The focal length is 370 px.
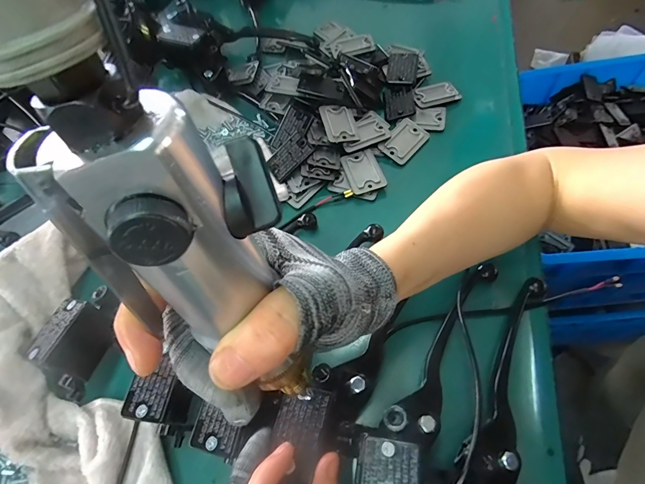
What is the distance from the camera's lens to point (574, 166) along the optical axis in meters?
0.260

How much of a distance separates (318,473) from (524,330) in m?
0.205

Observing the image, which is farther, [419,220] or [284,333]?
[419,220]

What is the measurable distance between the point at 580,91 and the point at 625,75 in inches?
3.53

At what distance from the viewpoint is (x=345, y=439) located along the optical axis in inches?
9.45

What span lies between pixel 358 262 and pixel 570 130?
0.642 meters

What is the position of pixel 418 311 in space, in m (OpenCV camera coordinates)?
(0.082, 0.060, 0.315)

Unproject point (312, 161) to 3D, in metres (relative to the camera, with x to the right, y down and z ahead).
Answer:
(-0.011, -0.085, 0.389)

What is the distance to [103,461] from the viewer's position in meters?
0.274

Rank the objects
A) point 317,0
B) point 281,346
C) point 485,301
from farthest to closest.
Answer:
point 317,0
point 485,301
point 281,346

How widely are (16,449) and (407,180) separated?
1.368 ft

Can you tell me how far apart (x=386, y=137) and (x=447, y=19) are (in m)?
0.286

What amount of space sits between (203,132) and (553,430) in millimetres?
455

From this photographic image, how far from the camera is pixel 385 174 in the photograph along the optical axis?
0.402 meters

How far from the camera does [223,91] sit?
0.471m

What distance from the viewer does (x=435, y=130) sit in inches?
16.17

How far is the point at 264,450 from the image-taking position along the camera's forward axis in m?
0.225

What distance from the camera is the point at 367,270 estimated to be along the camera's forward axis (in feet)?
0.618

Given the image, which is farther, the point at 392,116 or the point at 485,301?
the point at 392,116

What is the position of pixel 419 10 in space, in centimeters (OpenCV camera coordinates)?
(14.5, -34.7, 55.1)

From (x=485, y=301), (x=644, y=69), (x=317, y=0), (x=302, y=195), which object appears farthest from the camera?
(x=644, y=69)

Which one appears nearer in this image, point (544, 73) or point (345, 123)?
point (345, 123)

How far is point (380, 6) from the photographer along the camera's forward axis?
573 mm
